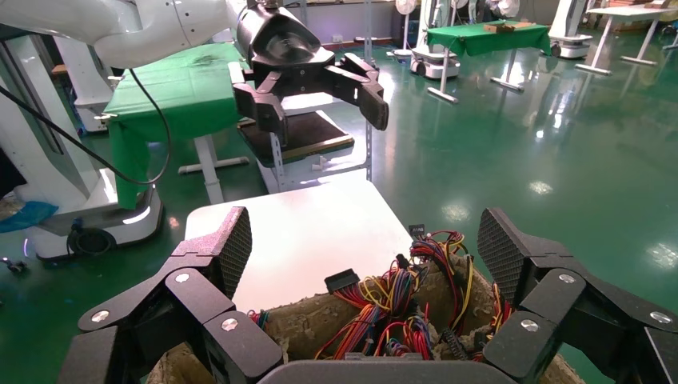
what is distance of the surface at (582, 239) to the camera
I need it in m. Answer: 1.77 m.
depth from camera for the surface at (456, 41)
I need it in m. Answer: 2.97 m.
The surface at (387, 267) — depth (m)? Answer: 0.83 m.
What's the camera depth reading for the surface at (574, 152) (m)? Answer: 2.49 m.
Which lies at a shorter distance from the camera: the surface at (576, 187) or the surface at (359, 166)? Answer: The surface at (359, 166).
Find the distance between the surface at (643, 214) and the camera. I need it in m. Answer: 1.91 m.
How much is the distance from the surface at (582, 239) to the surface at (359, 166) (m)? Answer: 1.21 m.
